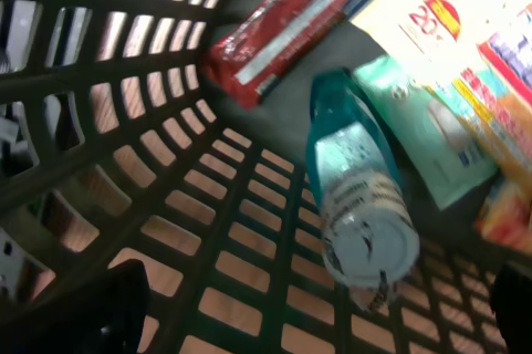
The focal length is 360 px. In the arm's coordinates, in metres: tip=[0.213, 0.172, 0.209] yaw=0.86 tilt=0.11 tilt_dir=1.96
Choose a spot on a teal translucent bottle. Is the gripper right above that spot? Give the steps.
Teal translucent bottle: at (372, 239)
Going straight down, the gripper lands at: (311, 217)
Offset right in the image: about 0.018 m
Offset up in the image: about 0.000 m
Image right, in the arm's axes = (cos(yaw), sin(yaw)) = (cos(0.86), sin(0.86)) = (0.652, 0.758)
Image up, in the arm's axes = (-sin(yaw), cos(yaw)) = (-0.758, 0.652)
Move = offset right * image right + offset up * image up = 0.018 * (0.652, 0.758) + 0.000 * (-0.758, 0.652) = (0.012, 0.014) m
Goal = tip + move = (0.213, 0.172) + (0.012, 0.014) = (0.225, 0.186) m
Length of the move = sqrt(0.012^2 + 0.014^2) = 0.018 m
Lined up (within 0.02 m)? 0.018 < 0.02, so yes
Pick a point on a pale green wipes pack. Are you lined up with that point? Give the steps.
Pale green wipes pack: at (455, 166)
Going straight down, the gripper lands at: (311, 217)
Offset right in the image: about 0.109 m
Offset up in the image: about -0.034 m (measured in the arm's xy plane; from this camera angle, the point appears above the landing spot)
Image right, in the arm's axes = (cos(yaw), sin(yaw)) = (cos(0.86), sin(0.86)) = (0.652, 0.758)
Image up, in the arm's axes = (-sin(yaw), cos(yaw)) = (-0.758, 0.652)
Move = offset right * image right + offset up * image up = 0.109 * (0.652, 0.758) + (-0.034) * (-0.758, 0.652) = (0.097, 0.060) m
Goal = tip + move = (0.213, 0.172) + (0.097, 0.060) = (0.310, 0.232) m
Length of the move = sqrt(0.097^2 + 0.060^2) = 0.114 m
Lined up (within 0.02 m)? 0.114 >= 0.02, so no
